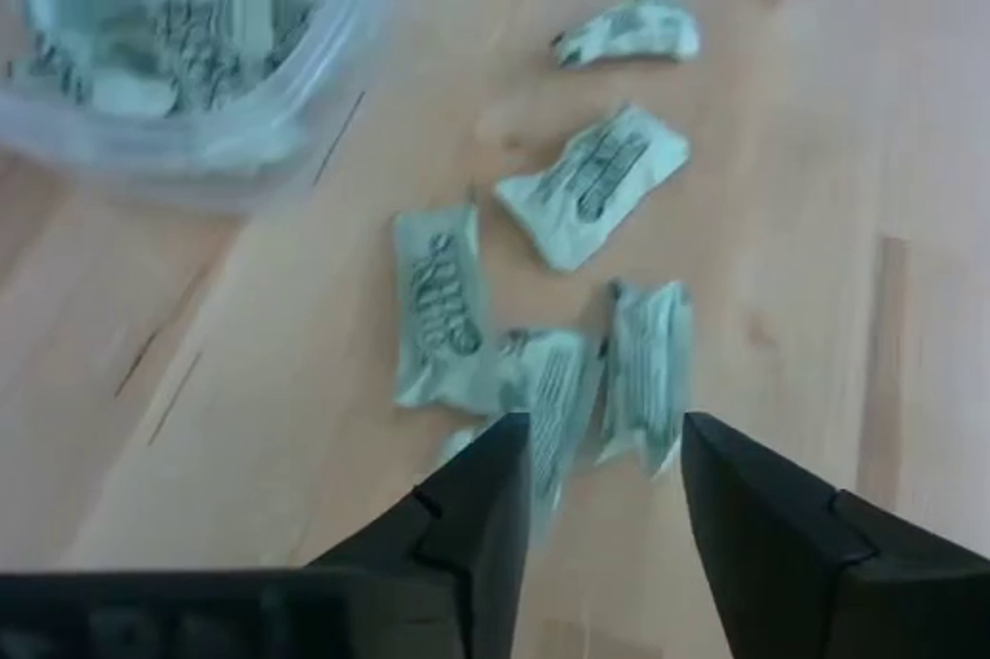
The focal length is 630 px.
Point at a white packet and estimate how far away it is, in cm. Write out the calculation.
Pixel: (572, 201)
Edges: (570, 140), (627, 214)
Apparent size = sqrt((627 - 570)^2 + (214 - 140)^2) = 93 px
Physical size: about 2.8 cm
Depth = focal length * physical size / apparent size = 630 * 2.8 / 93 = 19.0 cm
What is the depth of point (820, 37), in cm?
22.3
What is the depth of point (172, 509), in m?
0.139
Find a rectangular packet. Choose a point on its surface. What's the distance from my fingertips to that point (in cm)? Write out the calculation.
Where the fingertips would meet: pixel (620, 448), depth: about 10.9 cm
Rectangular packet: pixel (448, 352), depth: about 15.0 cm
Forward = object depth - fingertip depth = 15.0 - 10.9 = 4.1 cm
Right of the fingertips: about -3.8 cm
Down from the fingertips: about -1.6 cm
Straight-line distance = sqrt(forward^2 + right^2 + down^2) = sqrt(4.1^2 + (-3.8)^2 + (-1.6)^2) = 5.8 cm
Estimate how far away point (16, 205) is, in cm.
15.7
